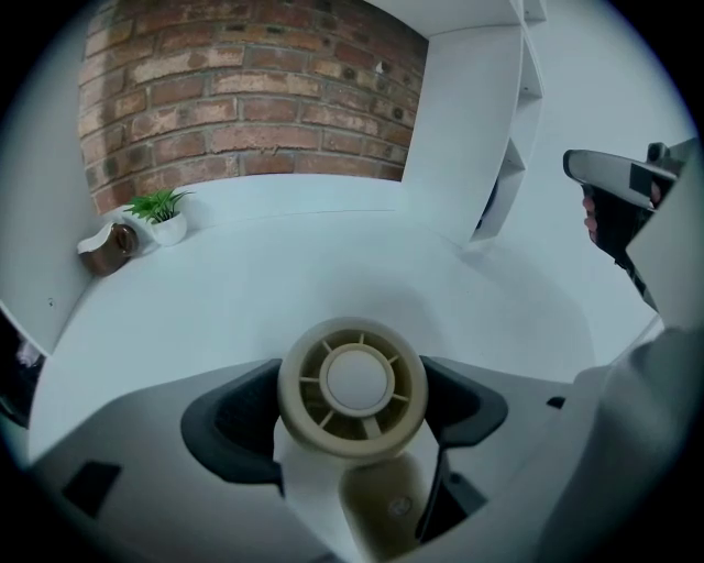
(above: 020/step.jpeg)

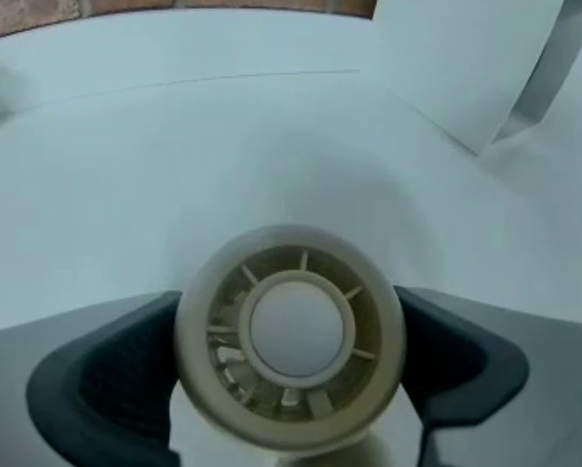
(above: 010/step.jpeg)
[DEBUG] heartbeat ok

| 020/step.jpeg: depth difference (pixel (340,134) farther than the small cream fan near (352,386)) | 0.26 meters |
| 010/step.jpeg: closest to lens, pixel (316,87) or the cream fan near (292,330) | the cream fan near (292,330) |
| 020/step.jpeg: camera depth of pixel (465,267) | 0.28 meters |
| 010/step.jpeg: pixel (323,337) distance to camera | 0.09 meters |
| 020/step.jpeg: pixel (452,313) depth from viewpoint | 0.19 meters |
